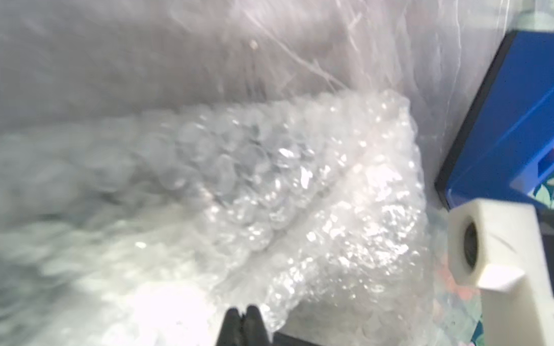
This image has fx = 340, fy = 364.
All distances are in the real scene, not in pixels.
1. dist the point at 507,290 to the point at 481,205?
3.1 centimeters.
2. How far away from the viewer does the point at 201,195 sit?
11.2 centimeters.
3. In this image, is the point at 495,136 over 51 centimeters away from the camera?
No.
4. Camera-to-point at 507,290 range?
14.3 centimeters.
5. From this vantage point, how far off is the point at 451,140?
28.0 centimeters.
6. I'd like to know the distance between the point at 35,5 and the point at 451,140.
28.5 centimeters.
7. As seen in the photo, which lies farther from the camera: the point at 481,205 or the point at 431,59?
The point at 431,59.
